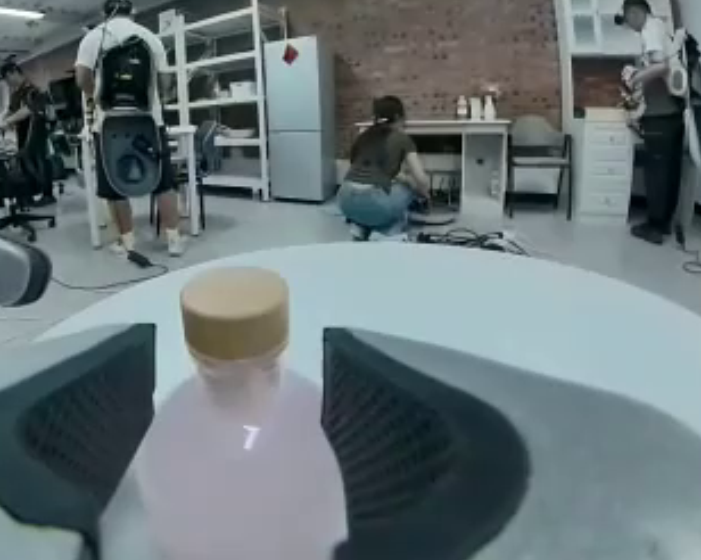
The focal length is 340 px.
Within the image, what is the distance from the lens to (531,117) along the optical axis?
2.75 metres

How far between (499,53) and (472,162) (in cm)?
100.5

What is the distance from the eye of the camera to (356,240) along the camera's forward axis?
232.3 cm

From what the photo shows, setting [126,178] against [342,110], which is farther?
[342,110]

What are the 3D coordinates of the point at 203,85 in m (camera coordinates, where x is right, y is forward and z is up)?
(-1.601, 3.229, 2.173)

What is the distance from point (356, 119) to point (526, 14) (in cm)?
186.0

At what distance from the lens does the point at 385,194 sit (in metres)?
1.97

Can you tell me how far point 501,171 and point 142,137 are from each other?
2.64 meters

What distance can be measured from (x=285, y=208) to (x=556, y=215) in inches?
88.09

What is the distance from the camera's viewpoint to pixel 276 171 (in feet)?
10.00

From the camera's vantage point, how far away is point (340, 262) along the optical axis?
1.247 ft

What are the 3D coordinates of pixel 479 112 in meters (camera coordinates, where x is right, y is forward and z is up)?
(1.201, 2.857, 1.365)

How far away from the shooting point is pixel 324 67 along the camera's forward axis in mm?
2655

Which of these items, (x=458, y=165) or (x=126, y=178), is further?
(x=458, y=165)

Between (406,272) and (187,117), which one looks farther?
(187,117)

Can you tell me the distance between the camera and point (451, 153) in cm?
306.3

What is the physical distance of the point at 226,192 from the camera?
3442mm
